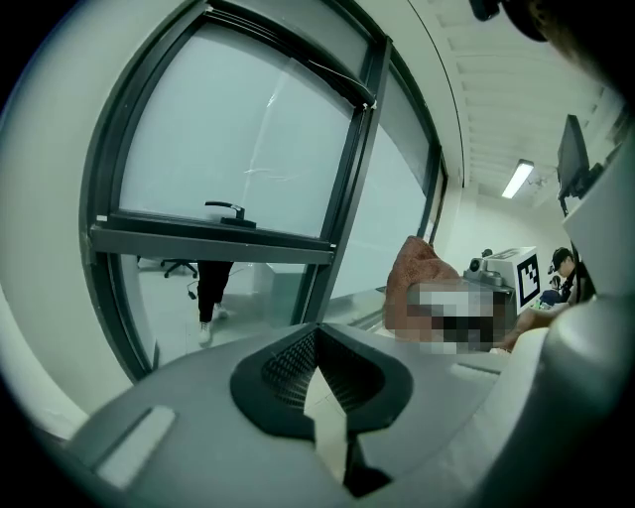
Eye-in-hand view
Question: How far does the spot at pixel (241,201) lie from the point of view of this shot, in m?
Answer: 0.479

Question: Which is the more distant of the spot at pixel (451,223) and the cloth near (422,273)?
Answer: spot at pixel (451,223)

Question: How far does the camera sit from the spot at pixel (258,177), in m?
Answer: 0.485

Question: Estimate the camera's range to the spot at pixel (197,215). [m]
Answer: 0.403

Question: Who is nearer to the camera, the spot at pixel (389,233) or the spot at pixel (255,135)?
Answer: spot at pixel (255,135)

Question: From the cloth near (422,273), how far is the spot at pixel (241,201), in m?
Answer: 0.546

